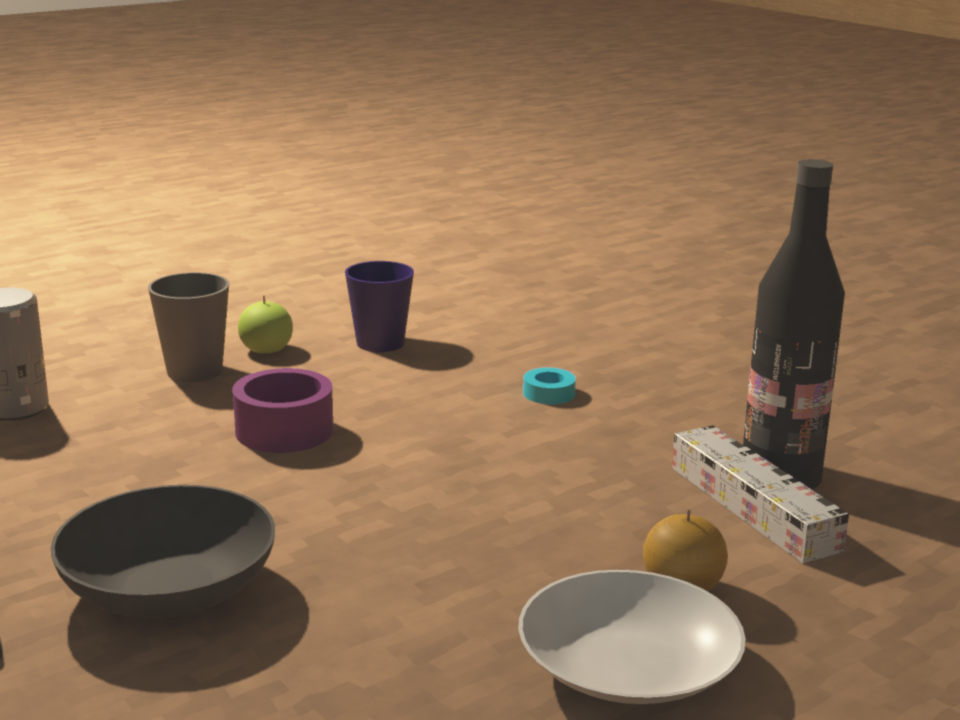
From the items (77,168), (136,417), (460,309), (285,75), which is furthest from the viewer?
(285,75)

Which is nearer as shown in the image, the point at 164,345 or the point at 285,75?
the point at 164,345

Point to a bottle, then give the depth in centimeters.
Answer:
(797,338), 120.1 centimeters

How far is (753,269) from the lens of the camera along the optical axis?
73.22 inches

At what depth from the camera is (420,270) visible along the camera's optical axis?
1834mm

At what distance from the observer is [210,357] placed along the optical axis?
4.821 ft

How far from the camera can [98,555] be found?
43.57 inches

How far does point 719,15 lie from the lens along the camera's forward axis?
406.8 centimetres

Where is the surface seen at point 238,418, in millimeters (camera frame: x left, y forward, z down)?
(235, 1329, 57)

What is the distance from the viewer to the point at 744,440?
4.198 ft

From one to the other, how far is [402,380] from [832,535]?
527 millimetres

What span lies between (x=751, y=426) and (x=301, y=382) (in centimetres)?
45.0

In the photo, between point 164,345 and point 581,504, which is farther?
point 164,345

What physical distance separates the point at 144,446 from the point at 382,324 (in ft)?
1.083

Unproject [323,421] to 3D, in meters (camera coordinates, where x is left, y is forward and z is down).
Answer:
(0.153, 1.333, 0.060)

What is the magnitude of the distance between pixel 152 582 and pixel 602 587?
359 mm

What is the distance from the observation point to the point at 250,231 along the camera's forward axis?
1.986m

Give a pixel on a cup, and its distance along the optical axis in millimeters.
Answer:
(191, 323), 1440 millimeters

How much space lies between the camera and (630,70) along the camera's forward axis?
10.553ft
